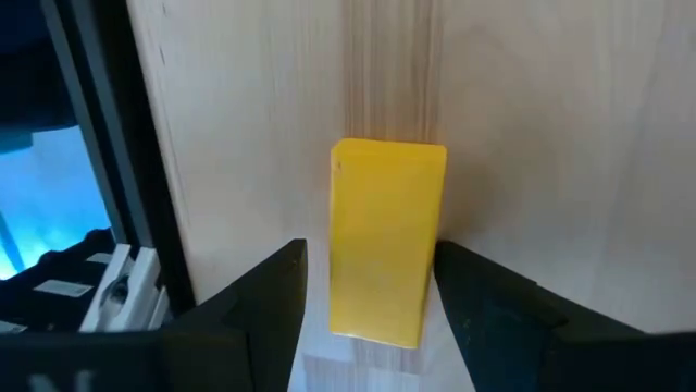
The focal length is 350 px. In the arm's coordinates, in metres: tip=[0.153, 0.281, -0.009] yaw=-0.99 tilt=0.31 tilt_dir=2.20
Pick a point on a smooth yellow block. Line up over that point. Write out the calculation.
Smooth yellow block: pixel (387, 173)
Spot straight below the gripper: (382, 254)
Error right in the image: about 0.003 m
Error up in the image: about 0.029 m
Image right, in the arm's axes = (cos(yaw), sin(yaw)) = (cos(-0.99), sin(-0.99)) = (0.549, -0.836)
Image up, in the arm's axes = (-sin(yaw), cos(yaw)) = (0.836, 0.549)
Move = error right * image right + error up * image up = 0.003 * (0.549, -0.836) + 0.029 * (0.836, 0.549) = (0.026, 0.013) m
Target = tip + move = (0.153, 0.281) + (0.026, 0.013) = (0.179, 0.294) m
Length of the move = sqrt(0.026^2 + 0.013^2) = 0.029 m
Lined up before the move (within 0.02 m)? 0.029 >= 0.02, so no
